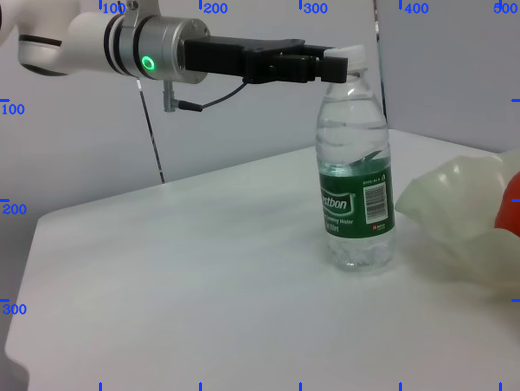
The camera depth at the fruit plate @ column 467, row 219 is 47.9 cm.
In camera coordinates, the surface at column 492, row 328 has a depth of 34.7 cm.
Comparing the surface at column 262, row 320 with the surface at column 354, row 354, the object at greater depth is the surface at column 262, row 320.
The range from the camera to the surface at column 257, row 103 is 86.1 cm.
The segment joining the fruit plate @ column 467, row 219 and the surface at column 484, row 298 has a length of 11.3 cm.
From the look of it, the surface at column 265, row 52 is 40.9 cm from the camera.
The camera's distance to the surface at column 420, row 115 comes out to 82.3 cm.
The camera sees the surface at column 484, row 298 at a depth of 38.2 cm.
